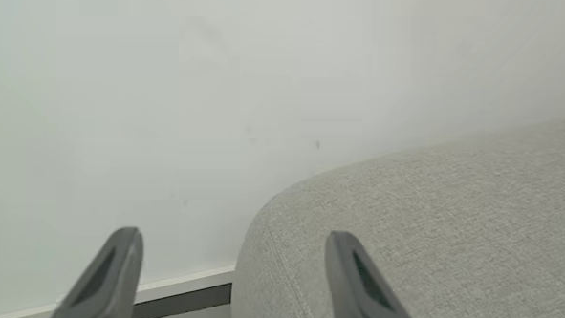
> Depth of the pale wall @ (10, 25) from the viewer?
51 cm
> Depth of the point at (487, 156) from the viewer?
38 cm
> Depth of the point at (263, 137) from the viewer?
64 cm
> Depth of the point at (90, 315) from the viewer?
8 cm
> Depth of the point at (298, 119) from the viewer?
64 cm
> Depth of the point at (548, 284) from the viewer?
25 cm
